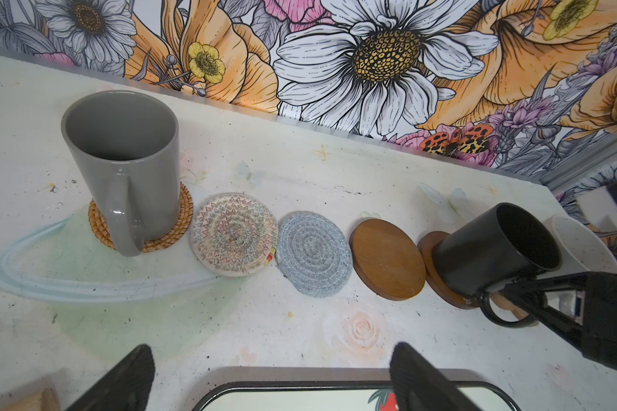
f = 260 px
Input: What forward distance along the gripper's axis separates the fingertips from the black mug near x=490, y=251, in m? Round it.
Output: It's 0.18m.
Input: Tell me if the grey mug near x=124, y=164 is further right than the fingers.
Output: no
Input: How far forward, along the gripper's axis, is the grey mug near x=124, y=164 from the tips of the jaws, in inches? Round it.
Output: Still 5in.
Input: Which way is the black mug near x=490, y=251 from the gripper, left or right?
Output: Should be right.
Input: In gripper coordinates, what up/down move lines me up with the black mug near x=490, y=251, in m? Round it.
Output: Go 0.08m down.
